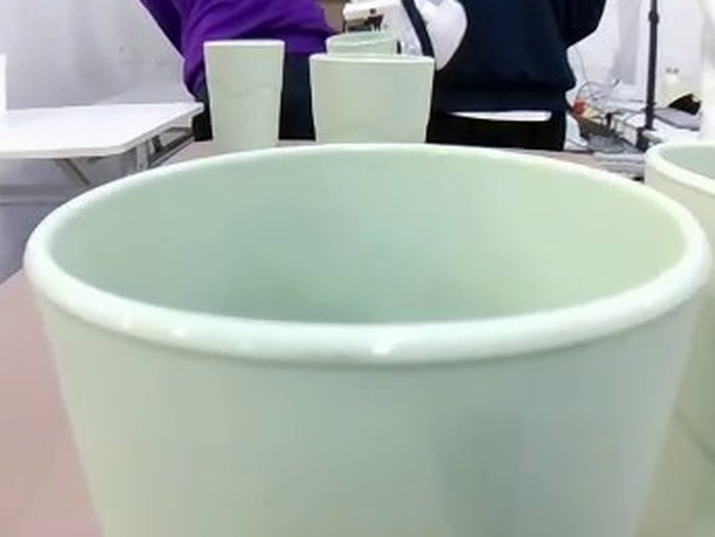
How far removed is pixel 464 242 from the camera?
11.8cm

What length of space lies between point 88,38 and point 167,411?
3.092 m

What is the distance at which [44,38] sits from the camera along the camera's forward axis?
240.8 cm

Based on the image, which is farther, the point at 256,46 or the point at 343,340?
the point at 256,46

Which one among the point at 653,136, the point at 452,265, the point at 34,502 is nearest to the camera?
the point at 452,265

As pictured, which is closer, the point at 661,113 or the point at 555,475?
the point at 555,475

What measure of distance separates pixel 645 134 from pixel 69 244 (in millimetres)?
2330

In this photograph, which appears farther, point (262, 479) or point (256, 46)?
point (256, 46)

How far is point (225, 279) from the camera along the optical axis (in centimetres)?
11.4

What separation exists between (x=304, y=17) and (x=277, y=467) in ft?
5.474

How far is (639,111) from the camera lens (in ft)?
8.372

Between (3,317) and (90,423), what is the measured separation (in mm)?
454

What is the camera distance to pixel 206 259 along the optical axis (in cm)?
11.2

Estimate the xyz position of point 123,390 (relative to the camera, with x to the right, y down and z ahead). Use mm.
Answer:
(-20, 10, 62)

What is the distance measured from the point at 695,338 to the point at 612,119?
253.5 centimetres

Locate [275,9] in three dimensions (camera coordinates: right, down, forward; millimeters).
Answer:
(-173, -572, 1595)

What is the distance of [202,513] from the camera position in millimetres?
64

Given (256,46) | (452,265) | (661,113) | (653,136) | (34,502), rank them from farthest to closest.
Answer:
(661,113), (653,136), (256,46), (34,502), (452,265)

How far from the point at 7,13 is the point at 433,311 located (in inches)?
96.08

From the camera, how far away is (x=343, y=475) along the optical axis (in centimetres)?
5.9

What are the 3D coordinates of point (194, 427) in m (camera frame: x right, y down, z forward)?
(-0.013, 0.013, 0.060)

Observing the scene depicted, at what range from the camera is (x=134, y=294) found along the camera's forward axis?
0.099 m

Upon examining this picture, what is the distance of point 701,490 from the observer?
0.485 ft
